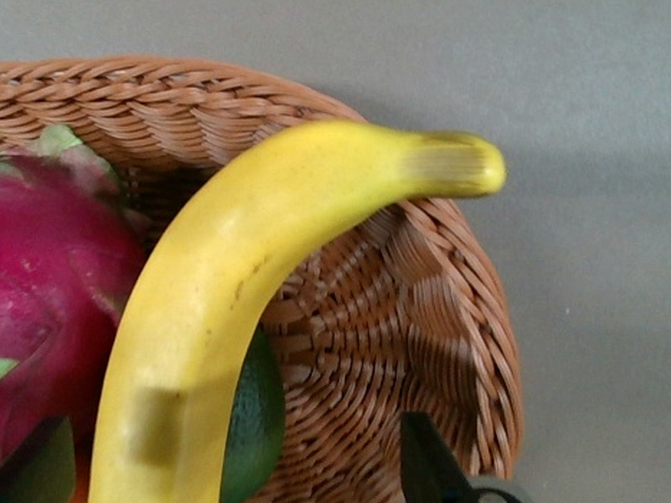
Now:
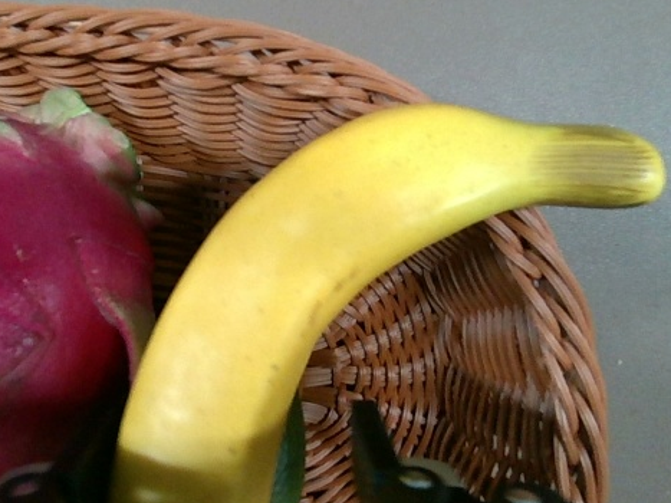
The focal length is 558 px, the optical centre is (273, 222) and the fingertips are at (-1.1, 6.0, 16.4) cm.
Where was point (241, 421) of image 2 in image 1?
[185, 373]
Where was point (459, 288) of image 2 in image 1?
[404, 260]
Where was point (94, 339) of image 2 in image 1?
[92, 327]
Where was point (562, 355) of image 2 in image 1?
[476, 313]
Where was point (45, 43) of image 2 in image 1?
[37, 93]
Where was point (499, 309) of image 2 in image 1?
[433, 277]
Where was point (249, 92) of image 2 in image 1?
[203, 115]
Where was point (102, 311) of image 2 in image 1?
[98, 304]
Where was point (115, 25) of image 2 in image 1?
[90, 71]
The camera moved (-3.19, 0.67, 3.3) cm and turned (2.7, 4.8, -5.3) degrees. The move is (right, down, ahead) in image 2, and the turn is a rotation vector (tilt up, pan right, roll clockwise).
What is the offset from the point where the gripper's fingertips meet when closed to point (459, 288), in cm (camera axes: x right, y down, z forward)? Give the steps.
Match in image 1: (404, 260)
Lens distortion: small
Without the rotation = (404, 260) rotated by (-2.7, -4.8, 5.3) degrees = (351, 295)
Disparity in x = 351 - 459 = -108 px
Pixels from centre = 351 - 273 = 78 px
Depth = (focal length · move right - pixels from centre · move ahead) / disparity = (558 · (-3.19) - 78 · 3.3) / (-108) = (-1780.02 - 257.4) / (-108) = -2037.42 / (-108) = 18.9 cm
Right of the camera = (x - centre x) · depth / focal length = (459 - 273) · 18.9 / 558 = 6.3 cm
Down from the camera = (y - centre y) · depth / focal length = (288 - 222) · 18.9 / 558 = 2.2 cm
Offset = (right, down, depth) - fingertips = (6.3, 2.2, 18.9) - (-1.1, 6.0, 16.4) = (7.4, -3.8, 2.5) cm
Would the fingertips close on that exact spot? no
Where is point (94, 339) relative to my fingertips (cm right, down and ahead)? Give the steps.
Match in image 1: (92, 327)
Lens distortion: small
Without the rotation = (92, 327) rotated by (-2.7, -4.8, 5.3) degrees = (26, 338)
Disparity in x = 26 - 94 = -68 px
Pixels from centre = 26 - 273 = -247 px
Depth = (focal length · move right - pixels from centre · move ahead) / disparity = (558 · (-3.19) - (-247) · 3.3) / (-68) = (-1780.02 - (-815.1)) / (-68) = -964.92 / (-68) = 14.2 cm
Right of the camera = (x - centre x) · depth / focal length = (94 - 273) · 14.2 / 558 = -4.6 cm
Down from the camera = (y - centre y) · depth / focal length = (339 - 222) · 14.2 / 558 = 3.0 cm
Offset = (right, down, depth) - fingertips = (-4.6, 3.0, 14.2) - (-1.1, 6.0, 16.4) = (-3.5, -3.0, -2.2) cm
Would the fingertips close on that exact spot? no
